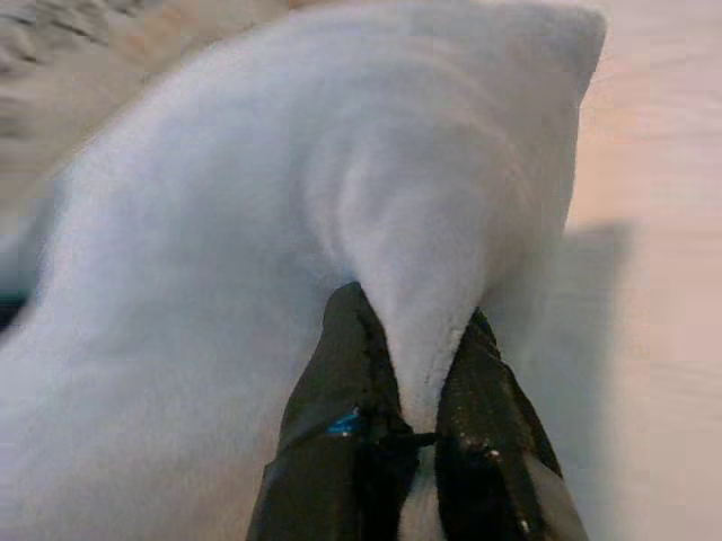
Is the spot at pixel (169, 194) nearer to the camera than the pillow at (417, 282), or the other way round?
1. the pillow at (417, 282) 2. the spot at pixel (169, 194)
1
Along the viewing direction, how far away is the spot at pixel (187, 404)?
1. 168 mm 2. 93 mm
2
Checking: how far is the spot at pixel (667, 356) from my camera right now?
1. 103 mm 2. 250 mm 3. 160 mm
2
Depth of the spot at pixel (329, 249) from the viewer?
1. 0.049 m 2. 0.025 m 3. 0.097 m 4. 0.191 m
3
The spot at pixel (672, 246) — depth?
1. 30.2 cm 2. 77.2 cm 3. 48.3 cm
1
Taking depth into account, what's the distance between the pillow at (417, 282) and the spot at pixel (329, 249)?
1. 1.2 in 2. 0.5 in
1
